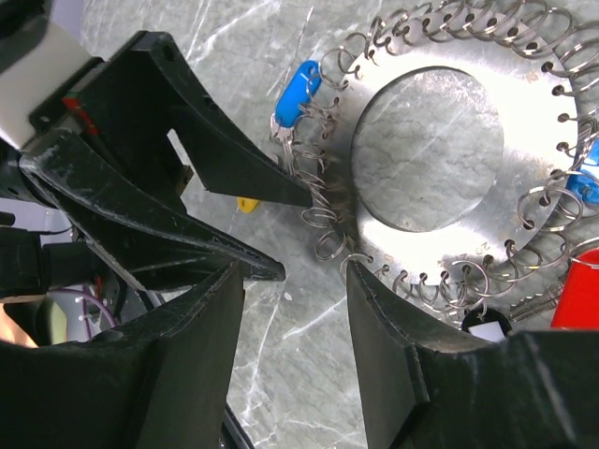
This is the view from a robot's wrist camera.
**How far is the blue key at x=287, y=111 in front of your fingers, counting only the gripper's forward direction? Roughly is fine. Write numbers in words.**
fourteen centimetres

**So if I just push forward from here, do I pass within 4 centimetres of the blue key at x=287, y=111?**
yep

